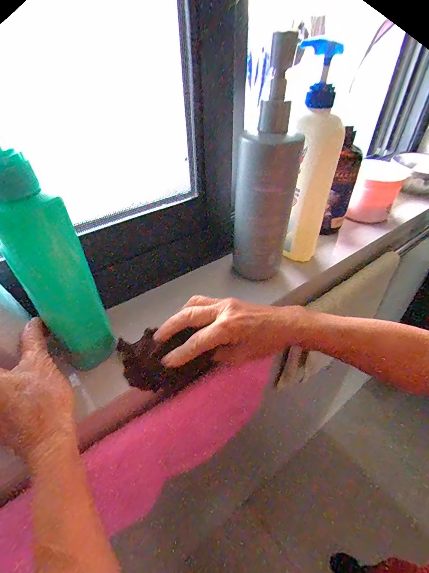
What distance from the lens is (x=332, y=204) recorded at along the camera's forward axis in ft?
1.56

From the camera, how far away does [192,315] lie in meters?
0.30

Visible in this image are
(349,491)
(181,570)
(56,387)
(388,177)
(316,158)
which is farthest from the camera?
(388,177)

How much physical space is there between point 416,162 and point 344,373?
659 millimetres

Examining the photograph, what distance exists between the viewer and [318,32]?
1.106ft

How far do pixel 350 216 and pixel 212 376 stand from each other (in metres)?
0.41

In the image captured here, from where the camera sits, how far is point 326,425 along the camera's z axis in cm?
33.0

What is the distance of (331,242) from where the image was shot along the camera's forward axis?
0.51m

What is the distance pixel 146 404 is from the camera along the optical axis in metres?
0.33

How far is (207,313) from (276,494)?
221 mm

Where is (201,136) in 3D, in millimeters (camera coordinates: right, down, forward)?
(-16, -181, 348)

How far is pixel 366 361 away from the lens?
31.2cm

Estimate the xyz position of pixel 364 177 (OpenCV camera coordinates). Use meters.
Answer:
(0.335, -0.243, 0.644)

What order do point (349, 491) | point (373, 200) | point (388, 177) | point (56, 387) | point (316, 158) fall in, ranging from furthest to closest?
1. point (388, 177)
2. point (373, 200)
3. point (316, 158)
4. point (349, 491)
5. point (56, 387)

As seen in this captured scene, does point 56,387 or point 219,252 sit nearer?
point 56,387

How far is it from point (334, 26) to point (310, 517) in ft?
1.72

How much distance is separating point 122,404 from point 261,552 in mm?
212

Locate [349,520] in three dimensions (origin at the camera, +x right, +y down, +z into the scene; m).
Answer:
(0.141, 0.244, 0.300)

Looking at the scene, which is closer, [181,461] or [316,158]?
[181,461]

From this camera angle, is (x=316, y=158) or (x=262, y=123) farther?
(x=316, y=158)

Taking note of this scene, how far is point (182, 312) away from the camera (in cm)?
30.5

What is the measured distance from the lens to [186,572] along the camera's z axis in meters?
0.28

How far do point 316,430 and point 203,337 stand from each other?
0.586 ft
